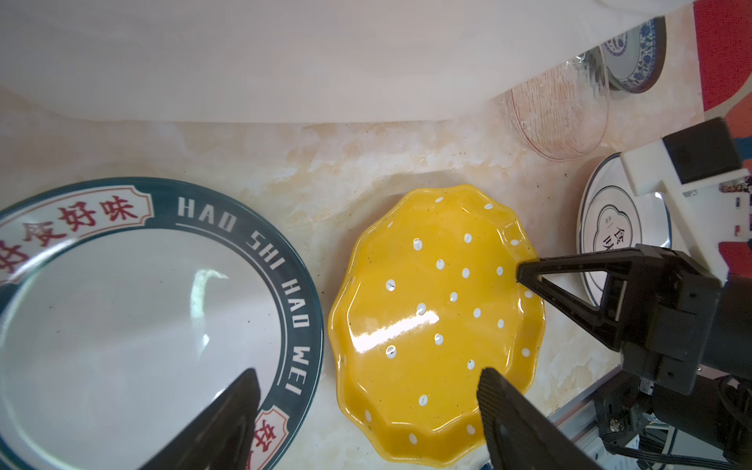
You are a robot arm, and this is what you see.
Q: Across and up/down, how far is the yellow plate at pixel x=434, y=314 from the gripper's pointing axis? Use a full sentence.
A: The alignment correction needed for the yellow plate at pixel x=434, y=314 in the end effector's frame is 5.2 centimetres right and 6.5 centimetres down.
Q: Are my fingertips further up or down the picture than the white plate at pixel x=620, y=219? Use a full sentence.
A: In the picture, the fingertips appear further down.
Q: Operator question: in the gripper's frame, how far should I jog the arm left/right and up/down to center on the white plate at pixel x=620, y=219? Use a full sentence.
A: In gripper coordinates, pointing the fingers straight at the white plate at pixel x=620, y=219 calls for a shift of 29.2 centimetres right and 4.0 centimetres down.
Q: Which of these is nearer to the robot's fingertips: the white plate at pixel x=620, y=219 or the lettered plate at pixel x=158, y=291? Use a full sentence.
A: Comparing distances from the fingertips to the white plate at pixel x=620, y=219 and to the lettered plate at pixel x=158, y=291, the shorter one belongs to the lettered plate.
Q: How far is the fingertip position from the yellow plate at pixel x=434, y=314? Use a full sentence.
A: The Euclidean distance from the gripper fingertips to the yellow plate at pixel x=434, y=314 is 12.9 centimetres.
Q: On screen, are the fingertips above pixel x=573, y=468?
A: Yes.
